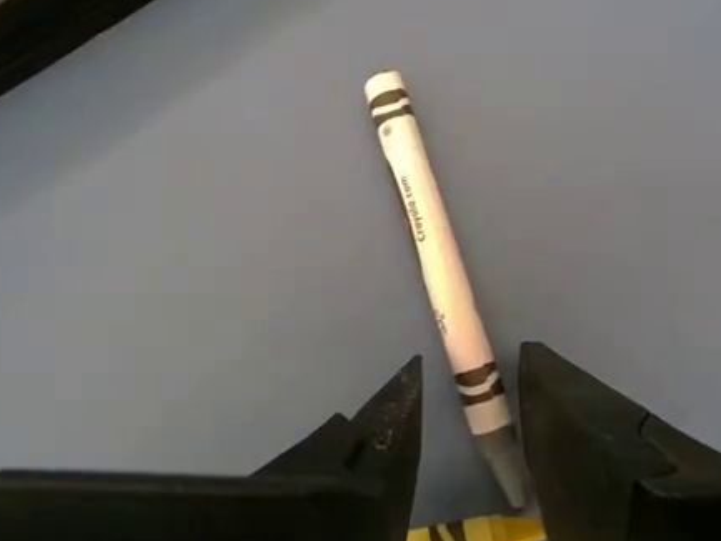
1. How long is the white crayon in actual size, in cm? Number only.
9.5
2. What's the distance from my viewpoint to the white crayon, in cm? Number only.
11.0
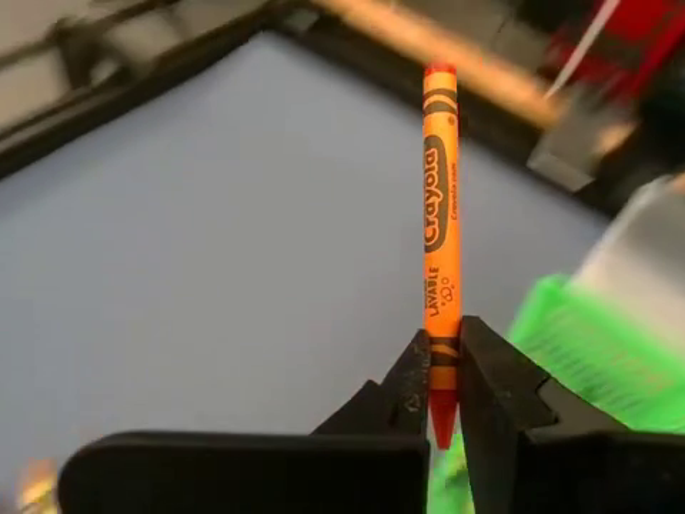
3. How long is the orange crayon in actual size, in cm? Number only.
9.0
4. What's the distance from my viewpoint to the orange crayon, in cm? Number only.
10.6
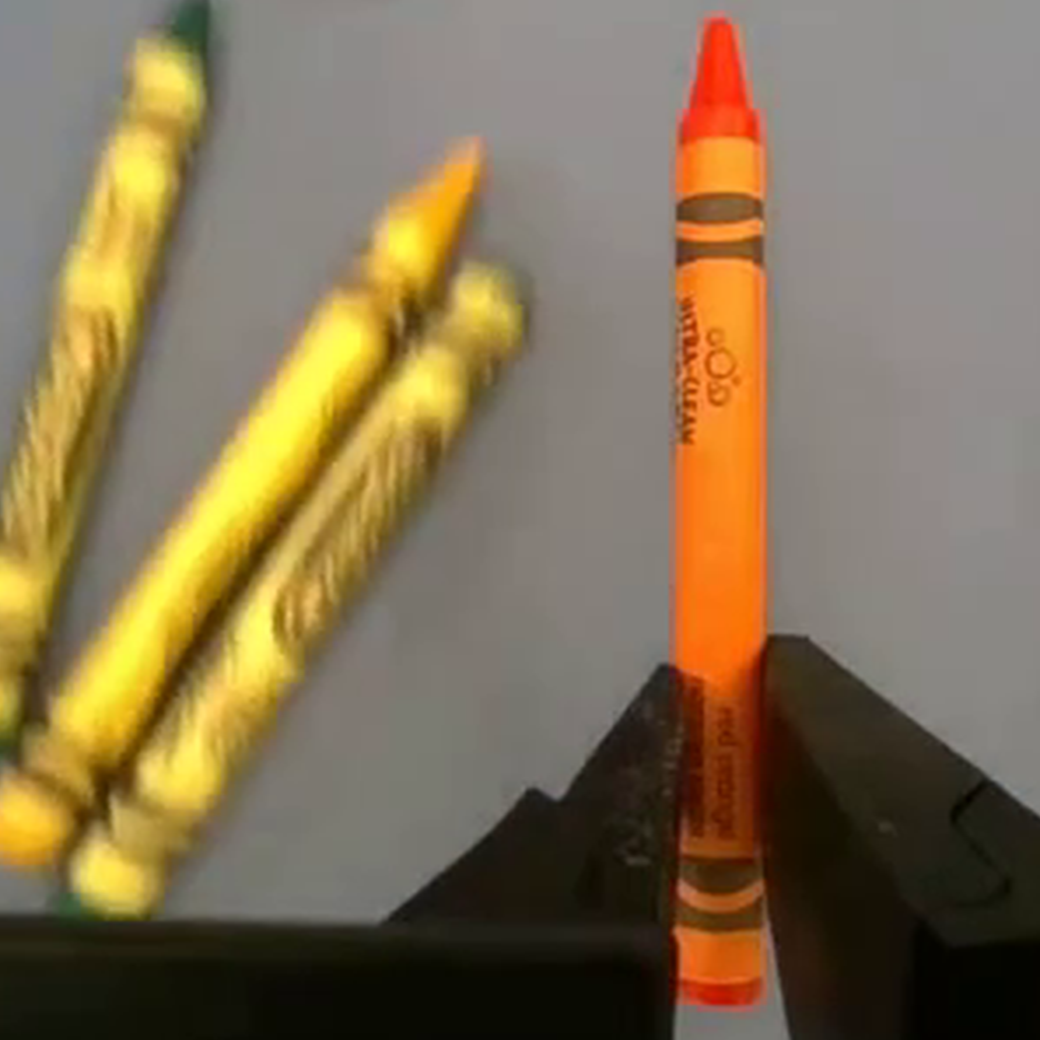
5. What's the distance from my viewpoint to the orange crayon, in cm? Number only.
10.2
